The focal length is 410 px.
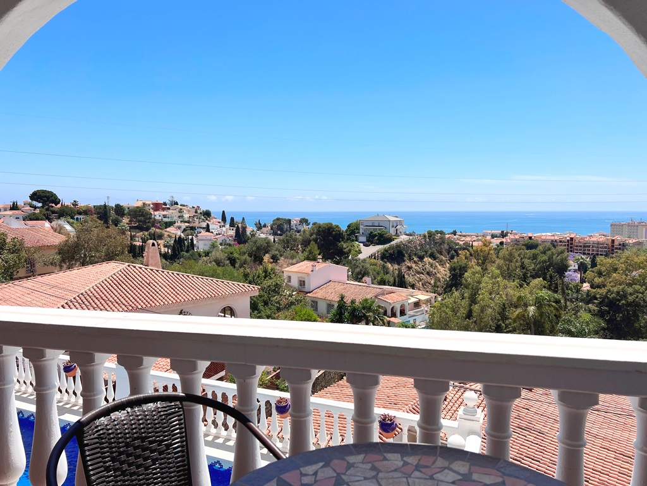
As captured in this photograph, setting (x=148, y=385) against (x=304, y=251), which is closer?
(x=148, y=385)

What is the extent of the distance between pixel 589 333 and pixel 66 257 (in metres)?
25.5

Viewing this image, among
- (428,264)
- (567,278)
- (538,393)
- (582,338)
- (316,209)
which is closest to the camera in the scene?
(582,338)

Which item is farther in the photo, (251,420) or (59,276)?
(59,276)

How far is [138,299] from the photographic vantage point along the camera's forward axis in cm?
1155

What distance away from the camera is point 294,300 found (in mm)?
25219

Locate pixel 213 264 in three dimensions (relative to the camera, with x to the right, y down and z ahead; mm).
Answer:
(-7251, 1442, 26969)

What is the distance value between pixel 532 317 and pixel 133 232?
2691 cm

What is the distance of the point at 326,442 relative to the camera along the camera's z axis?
2.55 meters

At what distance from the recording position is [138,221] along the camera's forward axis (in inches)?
1227

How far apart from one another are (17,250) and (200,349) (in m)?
19.4

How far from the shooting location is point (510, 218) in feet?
182

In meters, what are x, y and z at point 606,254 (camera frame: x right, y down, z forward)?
(18.72, 0.77, 26.94)

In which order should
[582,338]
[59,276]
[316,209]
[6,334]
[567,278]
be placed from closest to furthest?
[582,338], [6,334], [59,276], [567,278], [316,209]

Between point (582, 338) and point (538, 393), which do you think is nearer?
point (582, 338)

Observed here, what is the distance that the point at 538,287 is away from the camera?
2453cm

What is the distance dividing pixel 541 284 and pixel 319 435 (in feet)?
85.3

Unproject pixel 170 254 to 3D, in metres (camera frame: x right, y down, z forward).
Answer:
(-10.16, 0.73, 27.05)

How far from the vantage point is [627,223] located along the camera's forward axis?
28.6 meters

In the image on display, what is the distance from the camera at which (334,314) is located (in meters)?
23.7

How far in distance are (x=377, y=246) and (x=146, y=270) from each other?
28.7m

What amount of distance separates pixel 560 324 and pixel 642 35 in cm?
2384

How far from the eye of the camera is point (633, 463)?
76 cm
